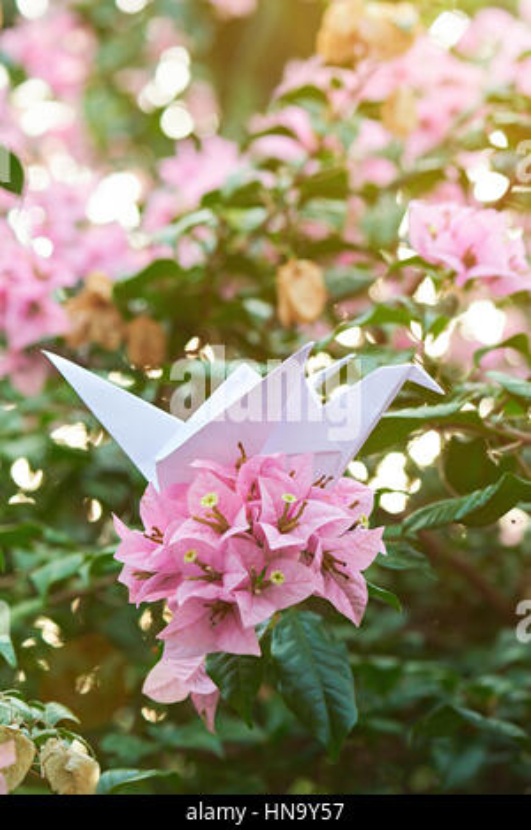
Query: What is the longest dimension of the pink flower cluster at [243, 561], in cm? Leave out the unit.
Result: 13.8
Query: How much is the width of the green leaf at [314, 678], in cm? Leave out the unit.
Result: 3.8
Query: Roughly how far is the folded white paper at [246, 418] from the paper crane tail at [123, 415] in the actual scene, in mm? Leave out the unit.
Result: 64
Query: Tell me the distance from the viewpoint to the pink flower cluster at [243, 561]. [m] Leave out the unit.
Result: 0.702
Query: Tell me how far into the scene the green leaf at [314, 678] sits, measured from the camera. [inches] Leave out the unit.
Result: 30.9
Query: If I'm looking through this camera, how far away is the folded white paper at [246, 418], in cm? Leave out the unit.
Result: 72.5
